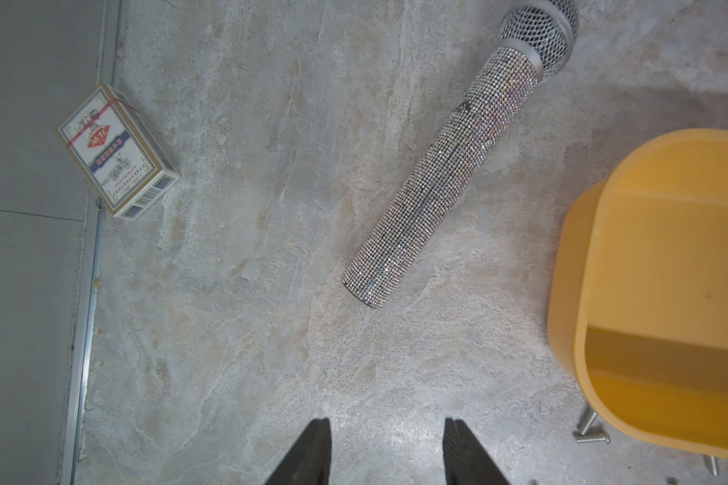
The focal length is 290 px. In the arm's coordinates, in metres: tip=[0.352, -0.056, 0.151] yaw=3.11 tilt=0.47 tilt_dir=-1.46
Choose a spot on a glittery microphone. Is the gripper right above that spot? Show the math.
Glittery microphone: at (540, 25)
Spot straight below the gripper: (401, 331)
Gap right in the picture ≈ 0.087 m
Gap up in the picture ≈ 0.186 m
Picture right, in the arm's axes = (cos(yaw), sin(yaw)) = (cos(3.11), sin(3.11)) = (-1.000, 0.032)
Picture up, in the arm's axes = (-sin(yaw), cos(yaw)) = (-0.032, -1.000)
Move = gap right · picture right + gap up · picture up = 0.087 · (-1.000, 0.032) + 0.186 · (-0.032, -1.000) = (-0.093, -0.183) m
Target = tip + move = (0.352, -0.056) + (-0.093, -0.183) = (0.259, -0.239) m
Length of the move = √((-0.093)² + (-0.183)²) = 0.205 m
Lined up (within 0.02 m)? 0.205 ≥ 0.02, so no
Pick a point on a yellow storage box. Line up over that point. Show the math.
Yellow storage box: at (678, 317)
Spot straight below the gripper: (401, 331)
Gap right in the picture ≈ 0.207 m
Gap up in the picture ≈ 0.015 m
Picture right, in the arm's axes = (cos(yaw), sin(yaw)) = (cos(3.11), sin(3.11)) = (-1.000, 0.032)
Picture up, in the arm's axes = (-sin(yaw), cos(yaw)) = (-0.032, -1.000)
Move = gap right · picture right + gap up · picture up = 0.207 · (-1.000, 0.032) + 0.015 · (-0.032, -1.000) = (-0.207, -0.008) m
Target = tip + move = (0.352, -0.056) + (-0.207, -0.008) = (0.145, -0.064) m
Length of the move = √((-0.207)² + (-0.008)²) = 0.207 m
Lined up already (within 0.02 m)? 0.207 ≥ 0.02, so no
